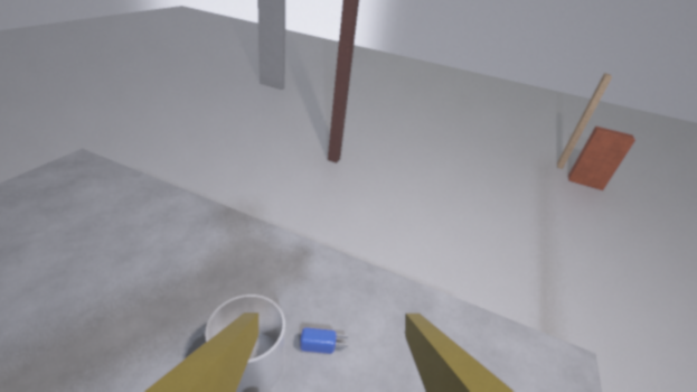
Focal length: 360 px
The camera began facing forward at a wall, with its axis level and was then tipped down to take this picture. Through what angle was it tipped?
36 deg.
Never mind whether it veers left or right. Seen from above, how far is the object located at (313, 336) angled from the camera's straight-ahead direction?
87 deg.
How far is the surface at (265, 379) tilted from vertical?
0 deg.
